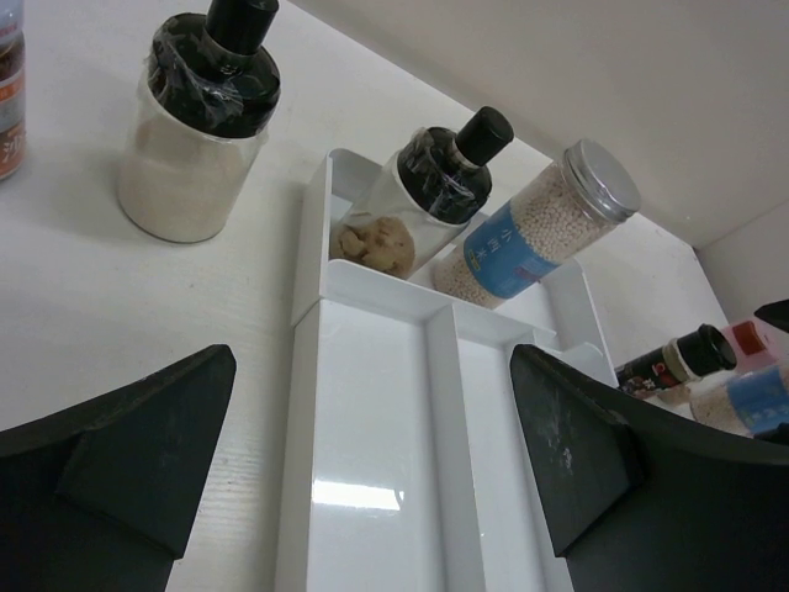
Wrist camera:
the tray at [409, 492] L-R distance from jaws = 1.9 centimeters right
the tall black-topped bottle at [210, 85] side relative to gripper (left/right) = Left
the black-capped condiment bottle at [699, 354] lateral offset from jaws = 25.9 centimeters right
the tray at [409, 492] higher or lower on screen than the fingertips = Lower
